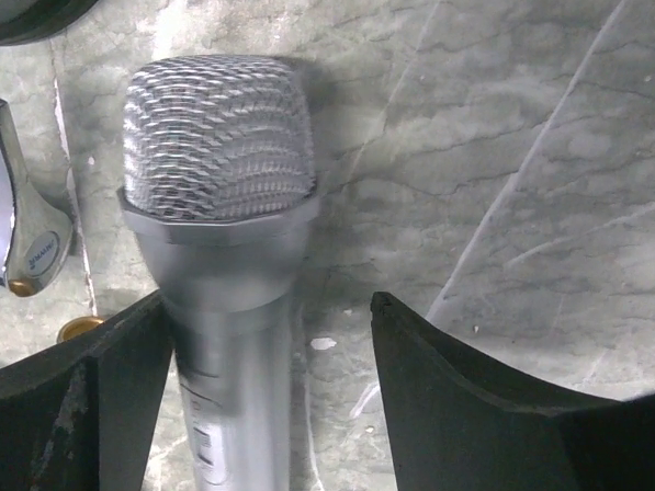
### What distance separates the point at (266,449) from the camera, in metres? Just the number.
0.146

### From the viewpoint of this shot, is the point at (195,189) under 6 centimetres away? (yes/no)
no

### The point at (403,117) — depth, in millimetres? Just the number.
132

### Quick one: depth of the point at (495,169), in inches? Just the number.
5.3

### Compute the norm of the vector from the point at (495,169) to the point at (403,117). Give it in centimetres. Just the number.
2.9

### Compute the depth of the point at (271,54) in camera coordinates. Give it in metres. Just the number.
0.128

